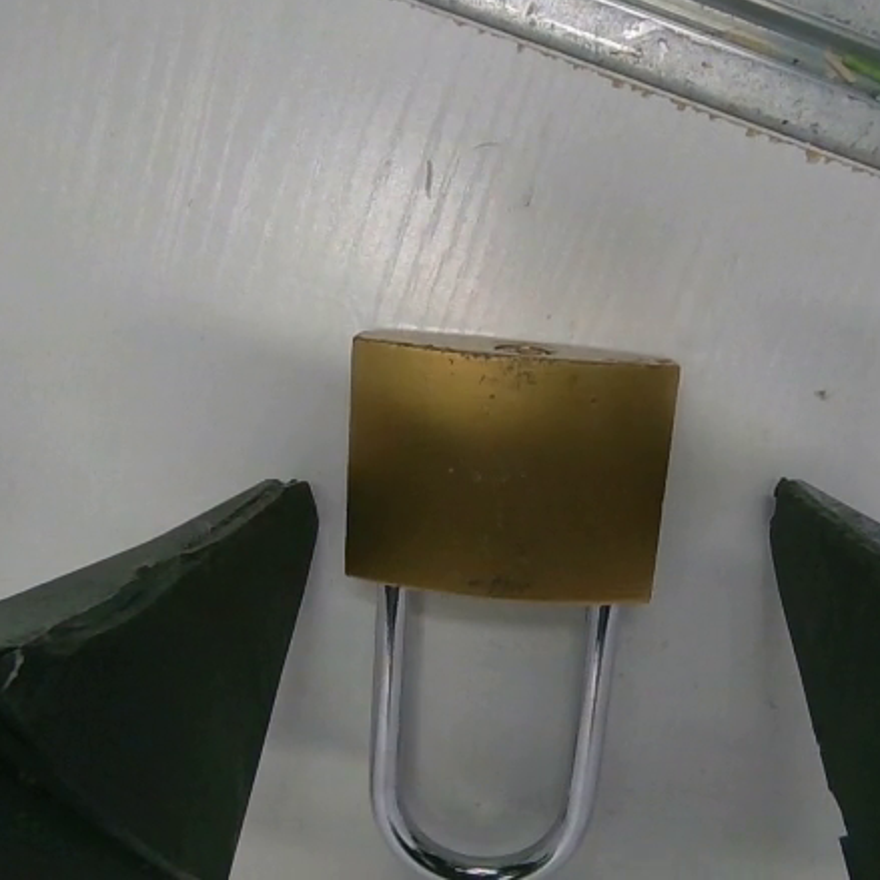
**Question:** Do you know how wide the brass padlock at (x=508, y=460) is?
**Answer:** 5.5 cm.

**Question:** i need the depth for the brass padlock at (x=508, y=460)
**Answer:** 13.6 cm.

